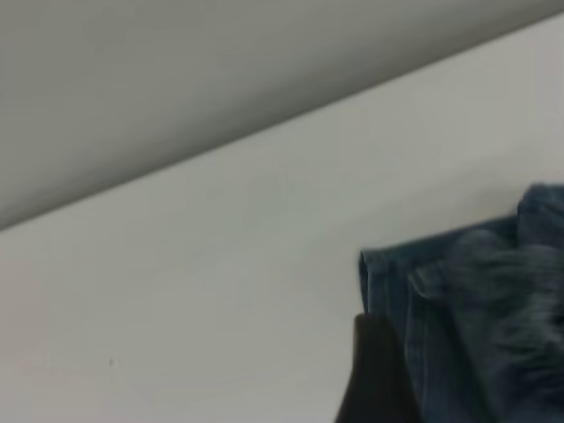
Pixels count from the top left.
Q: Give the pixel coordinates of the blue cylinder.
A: not in the image
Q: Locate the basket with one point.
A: no basket in view
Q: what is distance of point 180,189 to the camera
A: 52.8 centimetres
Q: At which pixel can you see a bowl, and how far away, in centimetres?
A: bowl not found
